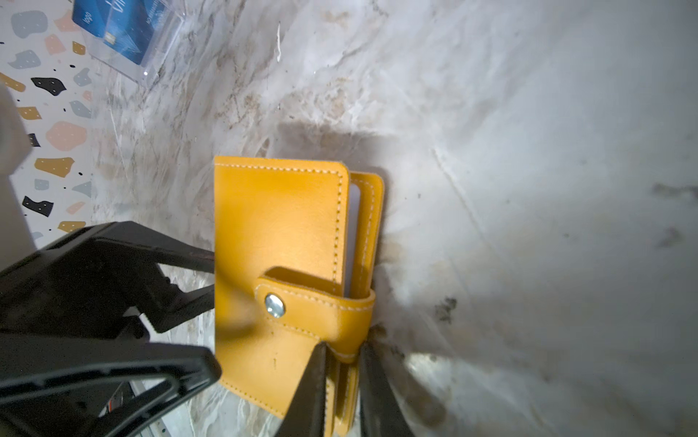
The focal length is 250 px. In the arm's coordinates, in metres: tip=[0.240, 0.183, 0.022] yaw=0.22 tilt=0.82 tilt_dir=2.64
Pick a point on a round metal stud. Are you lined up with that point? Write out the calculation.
Round metal stud: at (272, 301)
Going straight down, the gripper lands at: (341, 355)
Gap right in the picture ≈ -0.021 m
Gap up in the picture ≈ 0.020 m
Picture right, in the arm's axes = (cos(yaw), sin(yaw)) = (cos(0.22), sin(0.22)) = (0.976, 0.218)
Picture up, in the arm's axes = (-sin(yaw), cos(yaw)) = (-0.218, 0.976)
Move = gap right × picture right + gap up × picture up = -0.021 × (0.976, 0.218) + 0.020 × (-0.218, 0.976) = (-0.025, 0.015) m
Target = tip + move = (0.240, 0.183) + (-0.025, 0.015) = (0.215, 0.198) m
Length of the move = √((-0.025)² + 0.015²) = 0.029 m
Lined up (within 0.02 m)? 0.029 ≥ 0.02, so no
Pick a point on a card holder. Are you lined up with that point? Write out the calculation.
Card holder: at (282, 201)
Going straight down, the gripper lands at: (341, 355)
Gap right in the picture ≈ -0.015 m
Gap up in the picture ≈ 0.056 m
Picture right, in the arm's axes = (cos(yaw), sin(yaw)) = (cos(0.22), sin(0.22)) = (0.976, 0.218)
Picture up, in the arm's axes = (-sin(yaw), cos(yaw)) = (-0.218, 0.976)
Move = gap right × picture right + gap up × picture up = -0.015 × (0.976, 0.218) + 0.056 × (-0.218, 0.976) = (-0.027, 0.051) m
Target = tip + move = (0.240, 0.183) + (-0.027, 0.051) = (0.213, 0.234) m
Length of the move = √((-0.027)² + 0.051²) = 0.058 m
Lined up (within 0.02 m)? 0.058 ≥ 0.02, so no
